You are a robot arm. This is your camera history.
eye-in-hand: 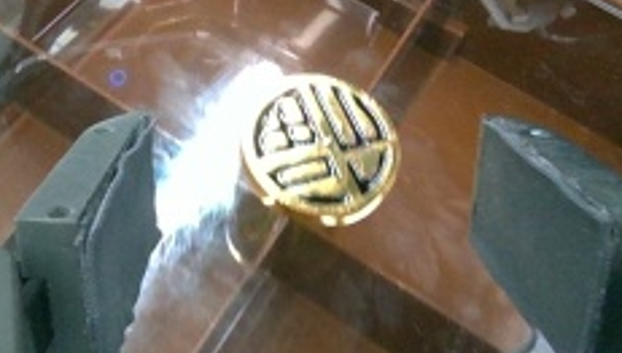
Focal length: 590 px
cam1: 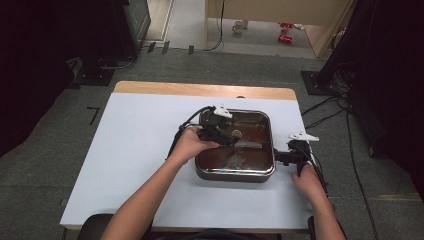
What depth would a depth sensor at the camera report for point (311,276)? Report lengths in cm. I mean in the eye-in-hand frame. ~19.2 centimeters
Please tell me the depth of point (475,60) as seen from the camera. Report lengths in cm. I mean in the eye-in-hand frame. ~24.4 centimeters
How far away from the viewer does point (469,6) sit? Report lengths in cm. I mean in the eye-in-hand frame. ~22.5 centimeters
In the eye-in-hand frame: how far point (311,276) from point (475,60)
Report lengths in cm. ~11.7 centimeters
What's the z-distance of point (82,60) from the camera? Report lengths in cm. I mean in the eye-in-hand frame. ~21.6 centimeters
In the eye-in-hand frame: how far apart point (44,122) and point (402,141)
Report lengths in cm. ~13.2 centimeters
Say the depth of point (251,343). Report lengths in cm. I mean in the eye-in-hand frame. ~18.7 centimeters
